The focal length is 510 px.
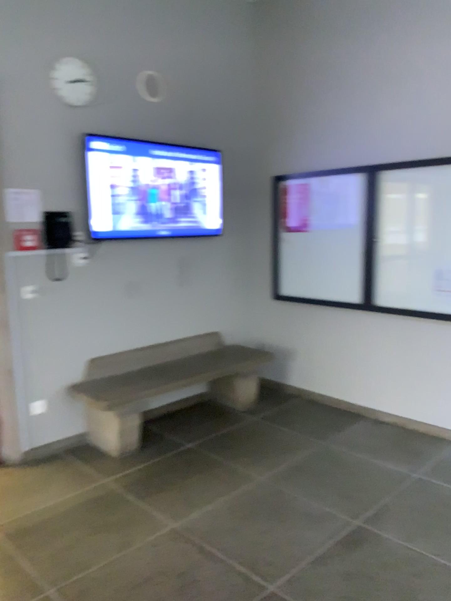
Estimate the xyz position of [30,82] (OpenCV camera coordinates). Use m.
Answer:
(-1.24, -1.35, 3.23)

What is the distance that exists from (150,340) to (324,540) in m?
2.12

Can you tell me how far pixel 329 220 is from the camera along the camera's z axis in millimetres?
4254

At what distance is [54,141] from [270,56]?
7.27 ft

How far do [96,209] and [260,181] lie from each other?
1.79 m

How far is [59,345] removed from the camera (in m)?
3.55

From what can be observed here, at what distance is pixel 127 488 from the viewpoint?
3018 millimetres

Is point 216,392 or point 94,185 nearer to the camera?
point 94,185

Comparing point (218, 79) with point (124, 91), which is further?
point (218, 79)

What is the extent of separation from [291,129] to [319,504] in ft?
10.1

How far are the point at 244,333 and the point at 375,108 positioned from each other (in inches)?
90.1

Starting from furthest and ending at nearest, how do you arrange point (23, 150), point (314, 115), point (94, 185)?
point (314, 115) → point (94, 185) → point (23, 150)

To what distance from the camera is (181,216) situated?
13.5ft

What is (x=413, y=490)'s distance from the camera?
9.64 feet

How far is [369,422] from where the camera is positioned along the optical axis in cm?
395

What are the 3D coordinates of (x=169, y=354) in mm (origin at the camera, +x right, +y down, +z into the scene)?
(-452, 495, 4133)

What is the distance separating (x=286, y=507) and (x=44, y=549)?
1.26 m

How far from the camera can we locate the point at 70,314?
359cm

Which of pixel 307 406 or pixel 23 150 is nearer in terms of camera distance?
pixel 23 150

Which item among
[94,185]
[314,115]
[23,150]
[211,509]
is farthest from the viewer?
[314,115]

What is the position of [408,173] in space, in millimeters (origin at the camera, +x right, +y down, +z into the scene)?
(1344, -878, 3697)

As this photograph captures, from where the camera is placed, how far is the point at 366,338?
4.11m

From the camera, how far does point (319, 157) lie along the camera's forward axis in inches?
167
